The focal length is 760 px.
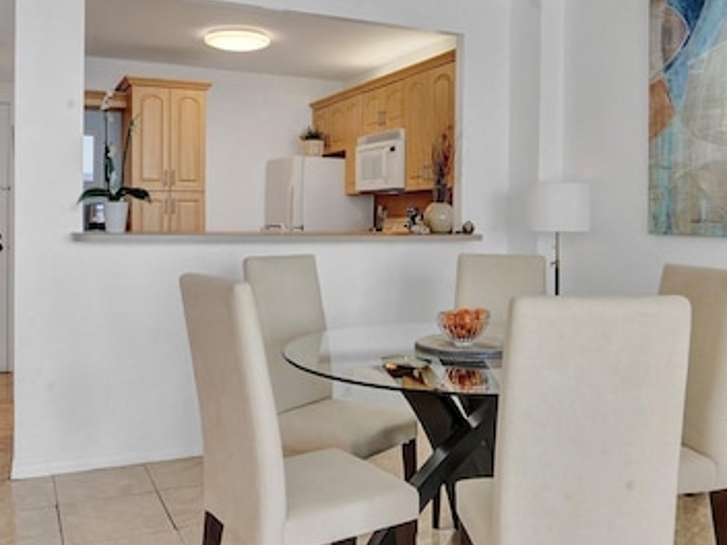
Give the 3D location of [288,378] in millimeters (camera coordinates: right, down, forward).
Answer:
(-281, 393, 2865)

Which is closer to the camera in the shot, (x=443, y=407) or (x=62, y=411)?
(x=443, y=407)

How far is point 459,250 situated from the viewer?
14.4 feet

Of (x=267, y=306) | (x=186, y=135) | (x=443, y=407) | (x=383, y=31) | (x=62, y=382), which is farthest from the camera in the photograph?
(x=186, y=135)

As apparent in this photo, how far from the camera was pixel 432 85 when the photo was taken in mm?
5146

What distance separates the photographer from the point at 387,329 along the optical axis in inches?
121

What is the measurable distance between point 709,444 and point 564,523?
976 millimetres

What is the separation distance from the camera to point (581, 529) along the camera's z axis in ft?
5.30

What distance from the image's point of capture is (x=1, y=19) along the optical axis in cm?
371

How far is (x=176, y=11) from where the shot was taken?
14.8 feet

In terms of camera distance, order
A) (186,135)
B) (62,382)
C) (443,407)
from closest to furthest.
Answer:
(443,407) < (62,382) < (186,135)

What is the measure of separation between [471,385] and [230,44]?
3.68 meters

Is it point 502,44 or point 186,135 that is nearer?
point 502,44

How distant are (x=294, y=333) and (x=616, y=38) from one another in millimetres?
2313

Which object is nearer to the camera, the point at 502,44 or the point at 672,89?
the point at 672,89

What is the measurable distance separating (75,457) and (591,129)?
3.05m

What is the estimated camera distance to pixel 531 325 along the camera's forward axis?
4.97 feet

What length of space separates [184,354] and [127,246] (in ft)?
1.94

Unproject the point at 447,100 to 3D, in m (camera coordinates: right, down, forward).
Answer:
(0.55, -1.15, 5.00)

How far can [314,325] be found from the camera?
3103mm

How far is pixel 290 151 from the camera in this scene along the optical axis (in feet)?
22.3

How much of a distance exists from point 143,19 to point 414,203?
2474 millimetres

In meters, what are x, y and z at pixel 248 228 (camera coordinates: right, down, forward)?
(-0.99, -0.39, 6.59)
